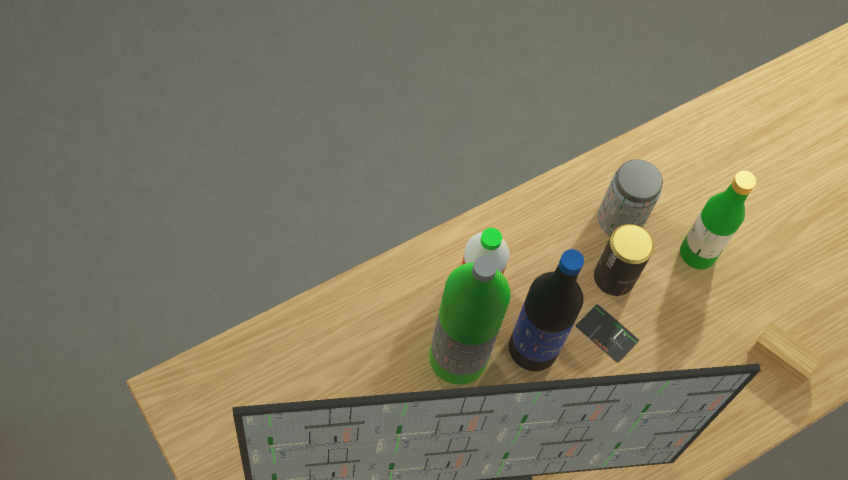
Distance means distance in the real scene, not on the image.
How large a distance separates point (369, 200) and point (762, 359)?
1.225m

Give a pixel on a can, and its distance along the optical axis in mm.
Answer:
(623, 259), 1712 mm

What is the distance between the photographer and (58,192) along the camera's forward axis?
271.9cm

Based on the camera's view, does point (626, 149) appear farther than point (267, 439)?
Yes

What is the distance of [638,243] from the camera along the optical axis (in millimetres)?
1723

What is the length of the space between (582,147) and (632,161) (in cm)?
112.9

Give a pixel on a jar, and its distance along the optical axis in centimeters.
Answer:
(630, 195), 175.0 centimeters

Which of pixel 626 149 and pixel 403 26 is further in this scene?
pixel 403 26

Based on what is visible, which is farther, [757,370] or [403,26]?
[403,26]

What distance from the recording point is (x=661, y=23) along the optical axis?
10.168 ft

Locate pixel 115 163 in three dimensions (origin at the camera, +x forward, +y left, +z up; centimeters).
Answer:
(276.7, 73.1, 18.1)

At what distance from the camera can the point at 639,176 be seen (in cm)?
176.6

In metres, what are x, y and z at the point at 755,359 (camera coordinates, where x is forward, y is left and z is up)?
(1.786, -0.507, -0.183)

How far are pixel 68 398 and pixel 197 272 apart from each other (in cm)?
39.4

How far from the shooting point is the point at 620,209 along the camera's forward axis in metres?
1.786

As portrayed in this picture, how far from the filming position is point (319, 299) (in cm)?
177.2

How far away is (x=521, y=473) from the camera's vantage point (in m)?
1.545

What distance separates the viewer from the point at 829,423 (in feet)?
8.584

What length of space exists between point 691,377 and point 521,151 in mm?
1648
